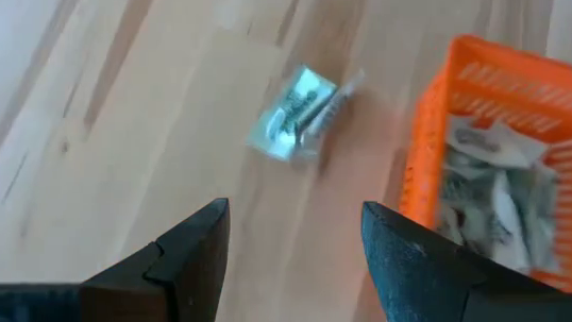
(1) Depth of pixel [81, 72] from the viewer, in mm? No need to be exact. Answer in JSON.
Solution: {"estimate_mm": 205}
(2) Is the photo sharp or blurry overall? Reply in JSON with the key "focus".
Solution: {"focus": "blurry"}
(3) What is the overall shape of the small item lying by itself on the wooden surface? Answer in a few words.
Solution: Small and roughly rectangular
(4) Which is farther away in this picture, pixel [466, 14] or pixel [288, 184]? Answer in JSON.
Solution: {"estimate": "pixel [466, 14]"}
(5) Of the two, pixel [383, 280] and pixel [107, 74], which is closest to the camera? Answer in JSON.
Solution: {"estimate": "pixel [383, 280]"}
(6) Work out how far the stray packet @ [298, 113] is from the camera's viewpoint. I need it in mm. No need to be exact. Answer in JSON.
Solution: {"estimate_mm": 211}
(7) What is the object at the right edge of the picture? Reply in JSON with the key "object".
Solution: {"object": "orange plastic basket"}
